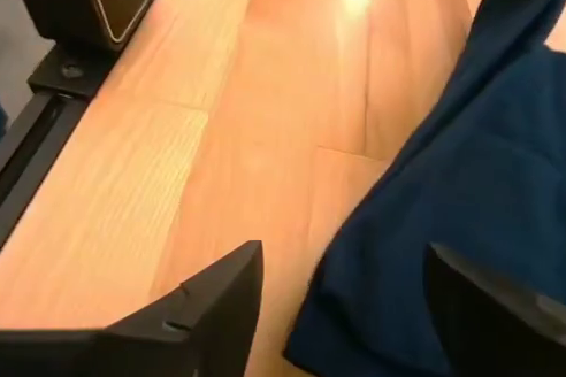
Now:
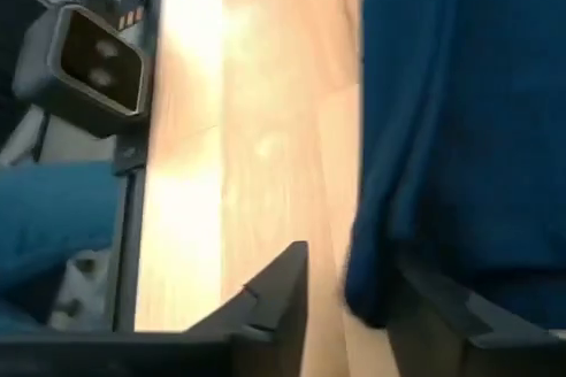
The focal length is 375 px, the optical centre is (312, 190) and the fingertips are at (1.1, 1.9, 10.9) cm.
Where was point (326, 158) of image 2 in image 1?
[316, 203]
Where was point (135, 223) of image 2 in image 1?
[37, 157]
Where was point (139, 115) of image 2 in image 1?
[118, 44]
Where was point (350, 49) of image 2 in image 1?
[360, 124]
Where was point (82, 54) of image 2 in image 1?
out of view
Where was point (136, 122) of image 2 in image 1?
[108, 49]
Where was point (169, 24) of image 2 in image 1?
out of view
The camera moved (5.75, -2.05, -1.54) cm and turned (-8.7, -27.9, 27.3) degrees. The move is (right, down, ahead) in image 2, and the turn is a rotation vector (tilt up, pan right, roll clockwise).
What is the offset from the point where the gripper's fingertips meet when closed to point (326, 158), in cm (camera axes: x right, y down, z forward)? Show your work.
In image 1: (316, 203)
Lens distortion: small
Corrected for the turn = (316, 203) rotated by (8.7, 27.9, -27.3) degrees = (501, 93)
Shift in x = 501 - 326 = 175 px
Pixels from centre = 501 - 312 = 189 px
Depth = (focal length * move right - pixels from centre * move ahead) / shift = (375 * 5.75 - 189 * (-1.54)) / 175 = (2156.25 - (-291.06)) / 175 = 2447.31 / 175 = 14.0 cm
Right of the camera = (x - centre x) * depth / focal length = (326 - 312) * 14.0 / 375 = 0.5 cm
Down from the camera = (y - centre y) * depth / focal length = (158 - 190) * 14.0 / 375 = -1.2 cm
Offset = (right, down, depth) - fingertips = (0.5, -1.2, 14.0) - (1.1, 1.9, 10.9) = (-0.6, -3.1, 3.1) cm
Between the fingers? no
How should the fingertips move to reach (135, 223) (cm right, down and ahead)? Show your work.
In image 1: (37, 157)
Lens distortion: small
Corrected for the turn = (37, 157) rotated by (8.7, 27.9, -27.3) degrees = (251, 180)
Shift in x = 251 - 135 = 116 px
Pixels from centre = 251 - 312 = -61 px
Depth = (focal length * move right - pixels from centre * move ahead) / shift = (375 * 5.75 - (-61) * (-1.54)) / 116 = (2156.25 - 93.94) / 116 = 2062.31 / 116 = 17.8 cm
Right of the camera = (x - centre x) * depth / focal length = (135 - 312) * 17.8 / 375 = -8.4 cm
Down from the camera = (y - centre y) * depth / focal length = (223 - 190) * 17.8 / 375 = 1.6 cm
Offset = (right, down, depth) - fingertips = (-8.4, 1.6, 17.8) - (1.1, 1.9, 10.9) = (-9.5, -0.3, 6.9) cm
Between the fingers? no
